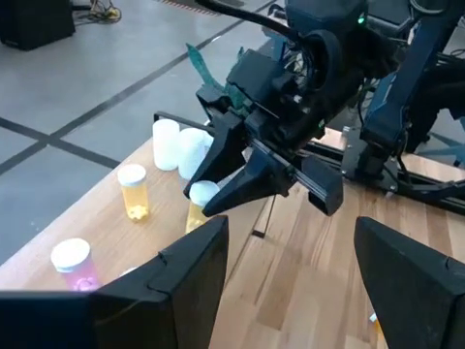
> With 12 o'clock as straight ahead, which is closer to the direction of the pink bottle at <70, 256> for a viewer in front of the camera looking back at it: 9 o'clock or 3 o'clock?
3 o'clock
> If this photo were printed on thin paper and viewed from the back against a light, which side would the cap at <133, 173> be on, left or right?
right
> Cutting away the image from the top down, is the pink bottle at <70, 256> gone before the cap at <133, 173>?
no
